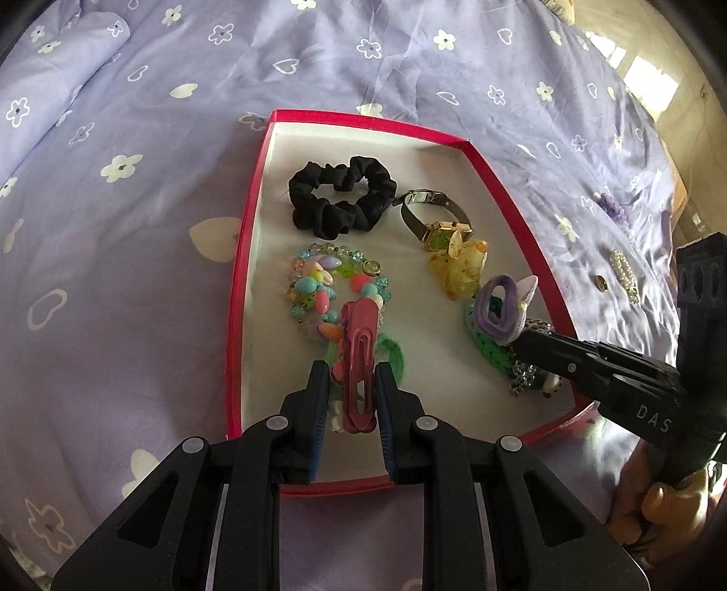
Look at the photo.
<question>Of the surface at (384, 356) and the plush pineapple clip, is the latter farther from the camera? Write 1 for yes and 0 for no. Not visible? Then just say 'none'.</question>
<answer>none</answer>
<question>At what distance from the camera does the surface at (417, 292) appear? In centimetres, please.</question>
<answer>17.2 centimetres</answer>
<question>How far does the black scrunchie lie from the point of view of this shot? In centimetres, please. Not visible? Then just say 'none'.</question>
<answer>18.0 centimetres</answer>
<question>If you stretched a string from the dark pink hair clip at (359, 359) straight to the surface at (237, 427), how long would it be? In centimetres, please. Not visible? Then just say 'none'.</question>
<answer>6.0 centimetres</answer>
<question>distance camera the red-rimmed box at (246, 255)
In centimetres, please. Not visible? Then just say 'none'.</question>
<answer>13.8 centimetres</answer>
